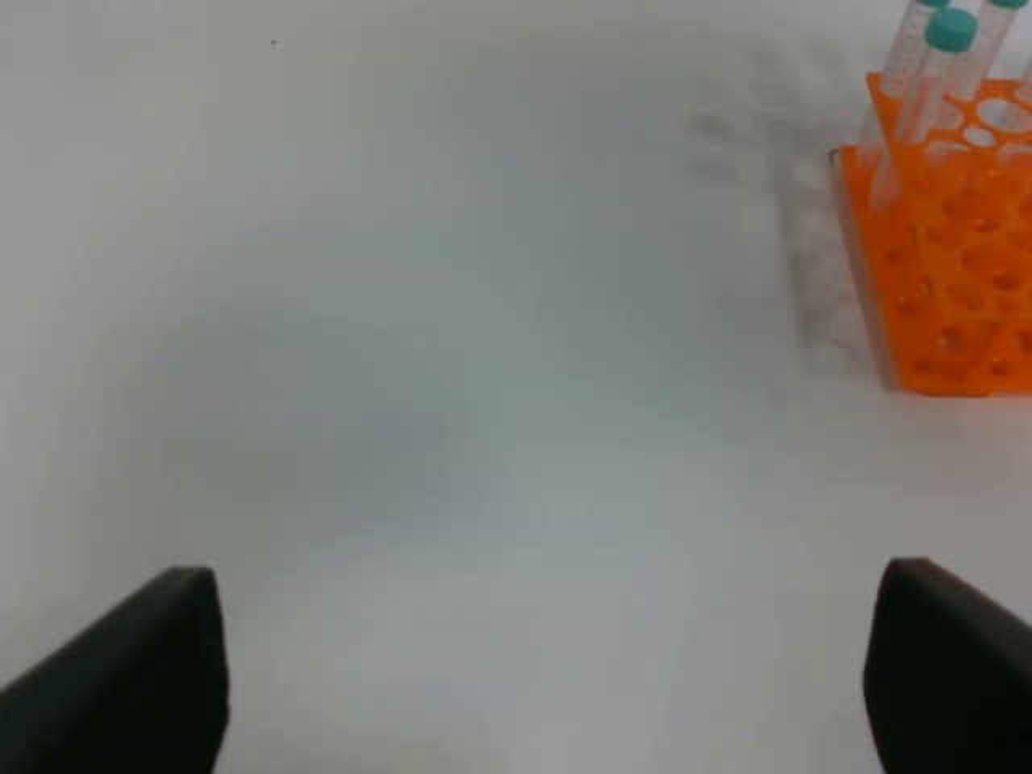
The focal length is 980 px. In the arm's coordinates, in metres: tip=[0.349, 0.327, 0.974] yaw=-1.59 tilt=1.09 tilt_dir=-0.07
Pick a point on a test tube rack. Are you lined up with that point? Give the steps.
Test tube rack: pixel (940, 258)
Going straight down, the gripper lands: below the picture
Error right in the picture ≈ 0.212 m
Error up in the picture ≈ 0.286 m
Picture right, in the arm's axes = (cos(yaw), sin(yaw)) = (cos(-1.59), sin(-1.59)) = (-0.019, -1.000)
Picture up, in the arm's axes = (-sin(yaw), cos(yaw)) = (1.000, -0.019)
Move = error right × picture right + error up × picture up = 0.212 × (-0.019, -1.000) + 0.286 × (1.000, -0.019) = (0.282, -0.217) m
Goal = tip + move = (0.349, 0.327) + (0.282, -0.217) = (0.631, 0.110) m
Length of the move = √(0.282² + (-0.217)²) = 0.356 m
Lined up (within 0.02 m)? 0.356 ≥ 0.02, so no
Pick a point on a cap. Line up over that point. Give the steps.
Cap: pixel (952, 28)
Going straight down, the gripper lands: below the picture
Error right in the picture ≈ 0.215 m
Error up in the picture ≈ 0.376 m
Picture right, in the arm's axes = (cos(yaw), sin(yaw)) = (cos(-1.59), sin(-1.59)) = (-0.019, -1.000)
Picture up, in the arm's axes = (-sin(yaw), cos(yaw)) = (1.000, -0.019)
Move = error right × picture right + error up × picture up = 0.215 × (-0.019, -1.000) + 0.376 × (1.000, -0.019) = (0.372, -0.222) m
Goal = tip + move = (0.349, 0.327) + (0.372, -0.222) = (0.721, 0.105) m
Length of the move = √(0.372² + (-0.222)²) = 0.433 m
Lined up before the move (within 0.02 m)? 0.433 ≥ 0.02, so no
